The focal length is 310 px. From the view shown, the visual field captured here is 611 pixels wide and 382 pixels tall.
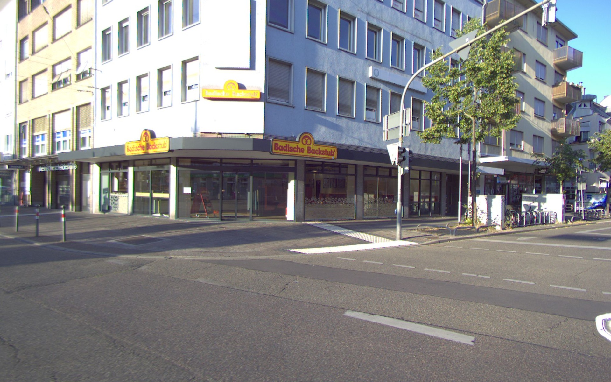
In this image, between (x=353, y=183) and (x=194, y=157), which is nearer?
(x=194, y=157)

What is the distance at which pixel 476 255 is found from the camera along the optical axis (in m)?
7.90

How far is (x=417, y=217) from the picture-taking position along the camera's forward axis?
18093 mm

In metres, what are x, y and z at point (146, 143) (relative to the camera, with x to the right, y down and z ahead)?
(-6.03, -1.78, 11.71)

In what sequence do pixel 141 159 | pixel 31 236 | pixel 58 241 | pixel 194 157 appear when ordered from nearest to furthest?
pixel 58 241 < pixel 31 236 < pixel 194 157 < pixel 141 159

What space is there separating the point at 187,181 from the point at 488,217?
14.1 meters

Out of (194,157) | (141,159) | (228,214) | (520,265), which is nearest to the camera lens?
(520,265)

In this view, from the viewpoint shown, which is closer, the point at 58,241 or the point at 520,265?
the point at 520,265

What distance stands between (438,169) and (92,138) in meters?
20.5

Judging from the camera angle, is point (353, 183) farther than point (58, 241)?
Yes

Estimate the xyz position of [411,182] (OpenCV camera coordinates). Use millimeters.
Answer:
(7088, -681, 21333)

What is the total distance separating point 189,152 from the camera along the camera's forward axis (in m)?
12.0

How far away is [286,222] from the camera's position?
13202 millimetres

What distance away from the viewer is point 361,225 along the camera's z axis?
13.3 metres

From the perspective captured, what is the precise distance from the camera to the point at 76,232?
10859 millimetres

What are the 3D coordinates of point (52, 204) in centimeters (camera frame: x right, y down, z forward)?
(-1749, 72, 2151)

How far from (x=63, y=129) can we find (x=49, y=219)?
26.5 ft

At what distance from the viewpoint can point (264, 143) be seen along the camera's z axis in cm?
1101

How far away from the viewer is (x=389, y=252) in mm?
8288

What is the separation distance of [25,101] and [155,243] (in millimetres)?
23551

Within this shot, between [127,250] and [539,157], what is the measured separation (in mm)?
27251

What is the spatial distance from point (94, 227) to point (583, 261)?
15071mm

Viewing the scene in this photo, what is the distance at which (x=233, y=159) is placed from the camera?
14.3 m
